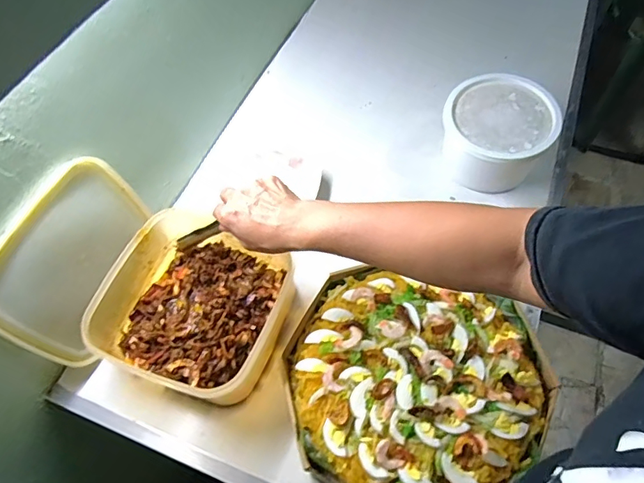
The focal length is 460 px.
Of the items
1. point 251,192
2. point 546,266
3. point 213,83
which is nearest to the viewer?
point 546,266

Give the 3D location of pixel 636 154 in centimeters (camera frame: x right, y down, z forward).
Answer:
(112.7, -31.0, 162.3)

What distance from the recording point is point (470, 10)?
144.0 centimetres

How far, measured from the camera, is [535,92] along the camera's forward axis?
2.262 ft

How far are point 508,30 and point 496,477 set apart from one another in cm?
141.8

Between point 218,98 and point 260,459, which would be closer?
point 260,459

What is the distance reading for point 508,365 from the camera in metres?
0.536

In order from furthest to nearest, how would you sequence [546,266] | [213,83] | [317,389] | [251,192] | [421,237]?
[213,83] > [317,389] > [251,192] > [421,237] > [546,266]

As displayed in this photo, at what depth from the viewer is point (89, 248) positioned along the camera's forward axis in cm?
56.0

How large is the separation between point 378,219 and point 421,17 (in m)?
1.259

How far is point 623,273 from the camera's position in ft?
0.884

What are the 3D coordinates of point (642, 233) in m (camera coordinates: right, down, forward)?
(0.191, -0.005, 0.269)

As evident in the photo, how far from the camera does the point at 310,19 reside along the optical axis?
0.951m

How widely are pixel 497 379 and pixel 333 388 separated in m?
0.190

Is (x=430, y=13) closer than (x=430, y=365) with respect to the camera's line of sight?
No

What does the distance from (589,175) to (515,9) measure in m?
0.601

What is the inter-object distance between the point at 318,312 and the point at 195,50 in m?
0.477

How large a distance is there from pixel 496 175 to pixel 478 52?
1.016 meters

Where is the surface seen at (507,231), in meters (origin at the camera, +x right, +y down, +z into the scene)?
(0.144, -0.008, 0.354)

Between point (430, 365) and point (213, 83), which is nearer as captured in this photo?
point (430, 365)

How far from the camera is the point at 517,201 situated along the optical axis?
716mm

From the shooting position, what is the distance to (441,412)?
51.1 cm

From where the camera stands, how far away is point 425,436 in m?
0.503
